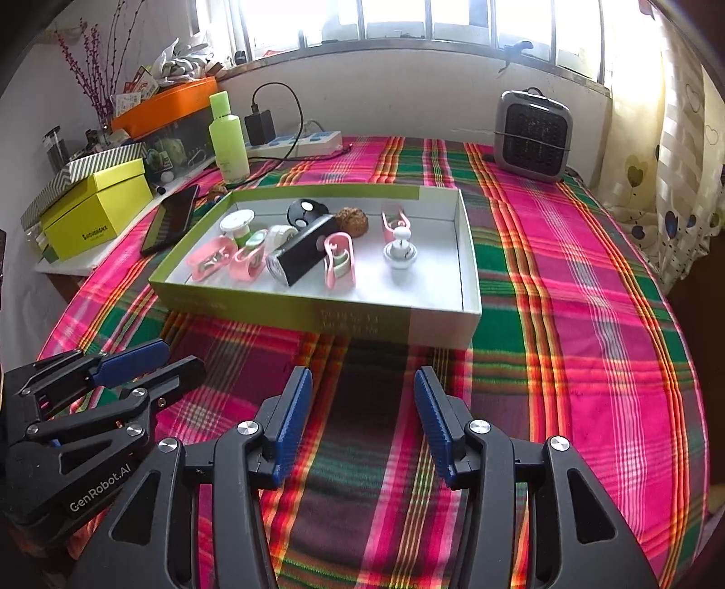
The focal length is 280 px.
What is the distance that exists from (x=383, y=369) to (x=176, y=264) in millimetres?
196

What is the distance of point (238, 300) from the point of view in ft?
0.544

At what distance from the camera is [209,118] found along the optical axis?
49.9cm

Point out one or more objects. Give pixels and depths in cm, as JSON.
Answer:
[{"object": "black case", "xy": [303, 251], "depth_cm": 20.3}, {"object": "walnut", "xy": [351, 219], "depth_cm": 22.5}, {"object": "shallow green box", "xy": [317, 312], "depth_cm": 15.7}, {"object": "white knob", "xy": [399, 251], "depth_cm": 19.8}]

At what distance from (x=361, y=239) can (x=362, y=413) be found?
150 mm

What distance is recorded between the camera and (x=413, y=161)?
37.0cm

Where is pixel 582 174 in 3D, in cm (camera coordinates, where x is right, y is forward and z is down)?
(53.8, 46.0, -31.4)

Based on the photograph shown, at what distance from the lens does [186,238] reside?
21.4 centimetres

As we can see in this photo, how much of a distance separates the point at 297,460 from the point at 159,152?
2.254ft

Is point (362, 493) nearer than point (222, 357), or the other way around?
point (362, 493)

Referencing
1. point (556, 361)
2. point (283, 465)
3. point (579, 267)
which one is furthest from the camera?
point (579, 267)

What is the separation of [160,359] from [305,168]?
0.339 metres

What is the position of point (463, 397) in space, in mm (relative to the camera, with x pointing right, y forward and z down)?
(57, 141, 51)

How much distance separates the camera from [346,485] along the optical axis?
0.378 feet

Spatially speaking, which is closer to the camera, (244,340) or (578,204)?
(244,340)

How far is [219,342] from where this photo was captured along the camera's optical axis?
17.9 centimetres

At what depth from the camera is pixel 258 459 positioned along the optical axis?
6.8 centimetres

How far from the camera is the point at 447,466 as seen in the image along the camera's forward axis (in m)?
0.069
